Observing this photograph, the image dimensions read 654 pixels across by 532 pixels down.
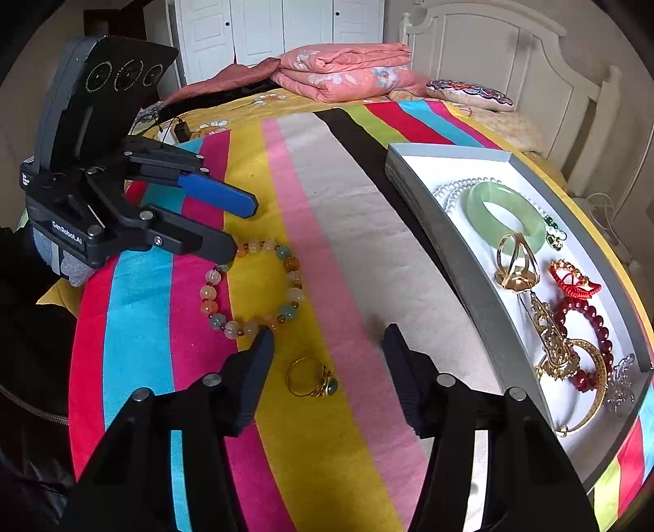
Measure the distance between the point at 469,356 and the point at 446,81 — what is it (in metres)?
1.048

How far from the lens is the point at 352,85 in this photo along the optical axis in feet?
2.702

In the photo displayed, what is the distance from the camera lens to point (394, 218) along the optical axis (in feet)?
0.596

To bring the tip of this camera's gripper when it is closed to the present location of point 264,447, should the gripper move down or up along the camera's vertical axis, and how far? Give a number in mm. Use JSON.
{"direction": "down", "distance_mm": 45}

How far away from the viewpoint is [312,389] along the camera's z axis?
0.112 m

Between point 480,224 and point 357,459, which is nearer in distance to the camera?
point 357,459

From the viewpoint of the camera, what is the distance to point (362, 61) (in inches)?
30.92

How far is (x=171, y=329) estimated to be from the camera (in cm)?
13.0

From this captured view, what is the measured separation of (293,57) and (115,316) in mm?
1304

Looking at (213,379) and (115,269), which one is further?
(115,269)

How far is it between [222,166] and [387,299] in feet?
0.725

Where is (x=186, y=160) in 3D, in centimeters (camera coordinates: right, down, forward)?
(-10.6, -8.2, 15.3)

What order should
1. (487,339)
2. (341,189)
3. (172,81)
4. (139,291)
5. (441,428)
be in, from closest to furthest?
(441,428) → (487,339) → (139,291) → (341,189) → (172,81)

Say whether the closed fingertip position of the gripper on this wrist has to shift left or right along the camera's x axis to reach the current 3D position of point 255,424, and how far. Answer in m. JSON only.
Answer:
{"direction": "left", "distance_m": 0.036}

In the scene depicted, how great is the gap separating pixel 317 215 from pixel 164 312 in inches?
5.08

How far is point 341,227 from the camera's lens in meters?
0.176

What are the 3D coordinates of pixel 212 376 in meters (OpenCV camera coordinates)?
(-0.039, 0.036, 0.074)

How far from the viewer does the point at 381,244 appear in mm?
166

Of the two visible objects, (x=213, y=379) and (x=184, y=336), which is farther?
(x=184, y=336)

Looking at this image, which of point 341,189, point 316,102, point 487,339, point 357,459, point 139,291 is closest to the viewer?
point 357,459

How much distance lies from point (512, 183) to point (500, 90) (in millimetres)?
1053

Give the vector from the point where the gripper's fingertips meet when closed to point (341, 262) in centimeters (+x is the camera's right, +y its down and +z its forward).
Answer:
(0.7, -4.1, 2.8)

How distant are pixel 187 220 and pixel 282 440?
0.114 metres

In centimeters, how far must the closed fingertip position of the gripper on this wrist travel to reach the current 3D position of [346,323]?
1.2

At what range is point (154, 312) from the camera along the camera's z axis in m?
0.136

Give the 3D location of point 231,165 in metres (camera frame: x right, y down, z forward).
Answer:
(-0.105, -0.113, 0.240)

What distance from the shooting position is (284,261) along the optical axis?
157 mm
